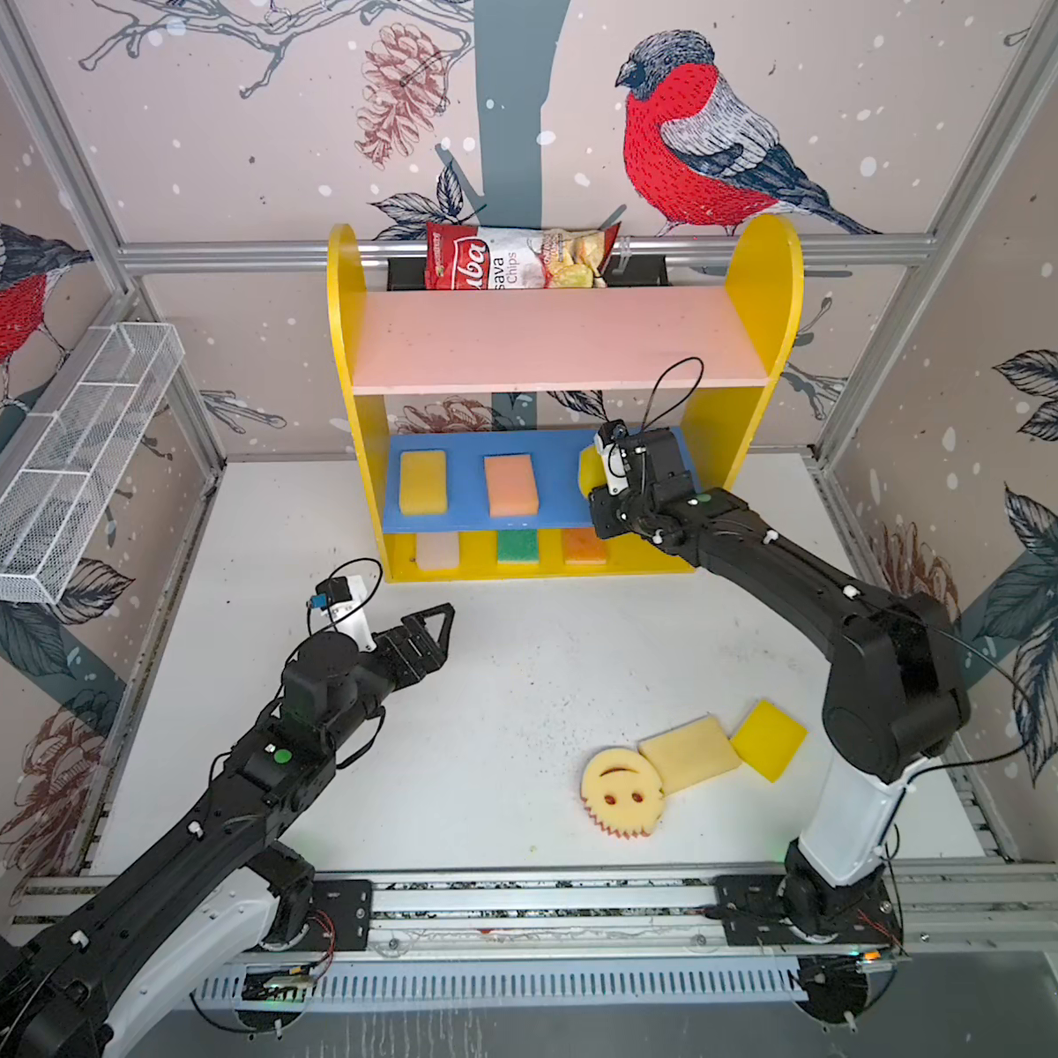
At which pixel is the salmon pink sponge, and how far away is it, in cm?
(511, 482), 96.7 cm
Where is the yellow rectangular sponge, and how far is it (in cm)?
(423, 481), 97.6 cm
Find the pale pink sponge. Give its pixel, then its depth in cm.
(436, 550), 104.8 cm
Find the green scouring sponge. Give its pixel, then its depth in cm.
(516, 546), 106.7 cm
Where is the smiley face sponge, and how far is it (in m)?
(623, 792), 0.814 m
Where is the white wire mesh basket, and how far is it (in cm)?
(31, 541), 71.7 cm
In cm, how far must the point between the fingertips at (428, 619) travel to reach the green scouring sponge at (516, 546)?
30.9
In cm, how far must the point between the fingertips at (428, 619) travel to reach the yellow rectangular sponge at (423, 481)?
25.7
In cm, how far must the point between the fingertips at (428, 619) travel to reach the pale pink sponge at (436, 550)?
26.4
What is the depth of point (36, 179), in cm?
83.0
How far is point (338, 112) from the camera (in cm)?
83.0
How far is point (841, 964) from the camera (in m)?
0.717
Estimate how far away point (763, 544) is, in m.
0.602
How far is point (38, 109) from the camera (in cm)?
78.0
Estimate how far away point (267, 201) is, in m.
0.914
